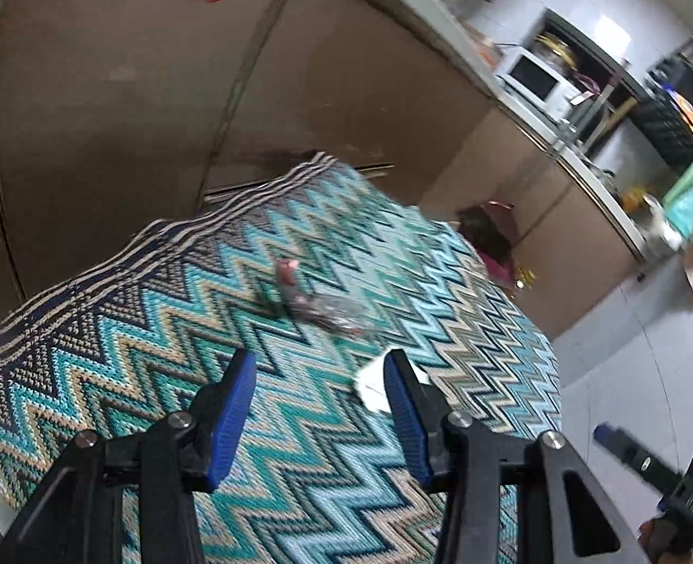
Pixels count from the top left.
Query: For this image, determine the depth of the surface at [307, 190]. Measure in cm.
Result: Depth: 44.5 centimeters.
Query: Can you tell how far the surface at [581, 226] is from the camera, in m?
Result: Somewhere near 1.080 meters.
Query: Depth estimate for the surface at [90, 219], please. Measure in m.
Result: Looks like 0.275 meters.
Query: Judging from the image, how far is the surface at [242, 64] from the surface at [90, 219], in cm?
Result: It's about 23.5 centimeters.
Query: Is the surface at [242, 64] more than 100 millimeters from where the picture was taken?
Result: yep
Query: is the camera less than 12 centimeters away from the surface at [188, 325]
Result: nope
